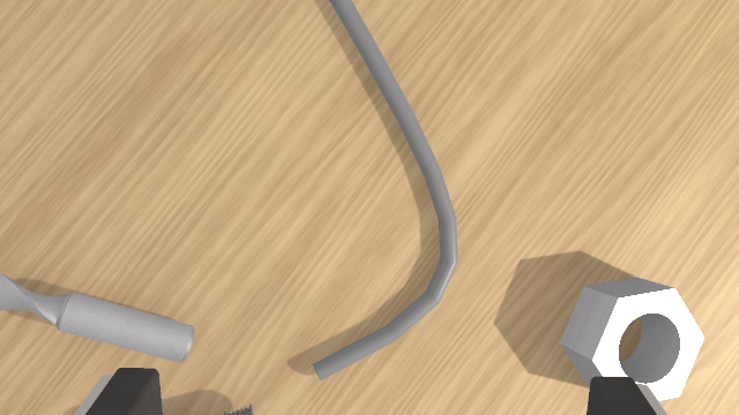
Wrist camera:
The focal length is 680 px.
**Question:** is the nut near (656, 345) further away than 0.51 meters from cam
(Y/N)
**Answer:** N

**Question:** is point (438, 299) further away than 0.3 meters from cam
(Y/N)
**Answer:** N

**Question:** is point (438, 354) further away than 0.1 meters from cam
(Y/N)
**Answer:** Y

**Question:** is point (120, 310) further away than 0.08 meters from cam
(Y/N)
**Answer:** Y

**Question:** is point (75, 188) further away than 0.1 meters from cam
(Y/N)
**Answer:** Y

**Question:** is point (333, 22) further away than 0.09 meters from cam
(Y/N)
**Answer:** Y

